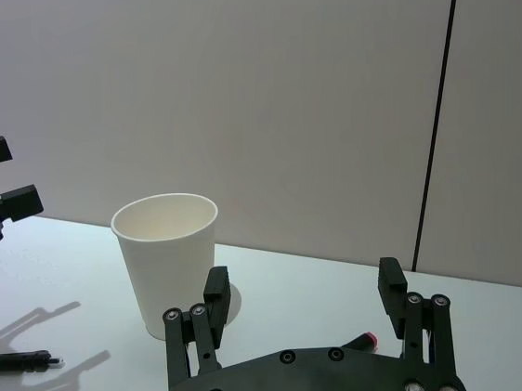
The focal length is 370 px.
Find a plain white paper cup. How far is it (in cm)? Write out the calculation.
Pixel: (163, 283)
Endpoints: (130, 277), (213, 248)
Size in pixels = √((213 - 130)² + (277 - 248)²) = 88 px
Actual size ≈ 7.4 cm
Depth = focal length · actual size / size in pixels = 370 · 7.4 / 88 = 31.1 cm
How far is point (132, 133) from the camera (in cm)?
45.8
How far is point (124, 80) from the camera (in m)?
0.43
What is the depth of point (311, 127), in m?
0.40
